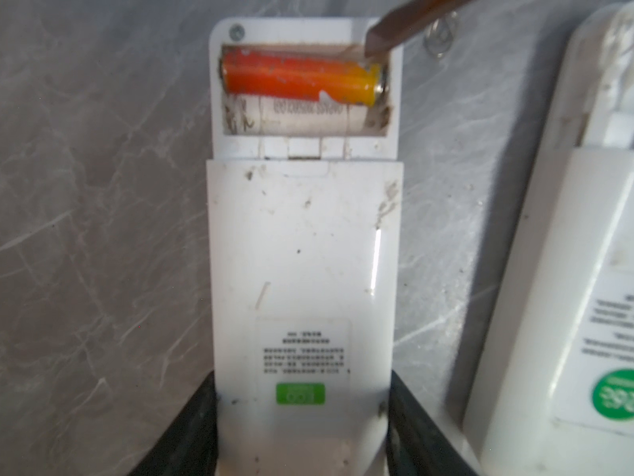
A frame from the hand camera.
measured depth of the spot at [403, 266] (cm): 9.3
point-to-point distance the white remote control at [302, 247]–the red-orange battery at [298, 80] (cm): 4.3
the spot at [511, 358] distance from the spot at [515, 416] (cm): 1.6
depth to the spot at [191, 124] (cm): 9.1
